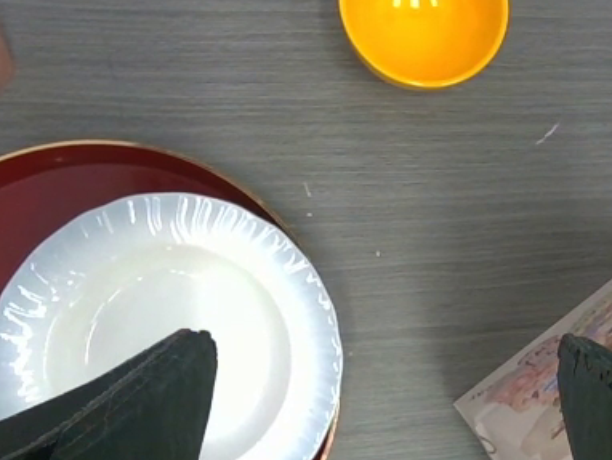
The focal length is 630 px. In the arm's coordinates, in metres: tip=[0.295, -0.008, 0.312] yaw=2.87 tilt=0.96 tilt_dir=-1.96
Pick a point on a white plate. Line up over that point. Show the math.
White plate: at (146, 266)
Going straight down, the gripper lands at: (321, 323)
Gap right in the picture ~ -0.110 m
Gap up in the picture ~ 0.036 m
Picture right, in the arm's axes = (cos(yaw), sin(yaw)) = (cos(2.87), sin(2.87)) = (-0.963, 0.268)
Picture up, in the arm's axes = (-sin(yaw), cos(yaw)) = (-0.268, -0.963)
Move = gap right * picture right + gap up * picture up = -0.110 * (-0.963, 0.268) + 0.036 * (-0.268, -0.963) = (0.096, -0.064) m
Goal = tip + move = (0.295, -0.008) + (0.096, -0.064) = (0.391, -0.072) m
Length of the move = sqrt(0.096**2 + (-0.064)**2) = 0.115 m
Lined up already (within 0.02 m)? 0.115 >= 0.02, so no
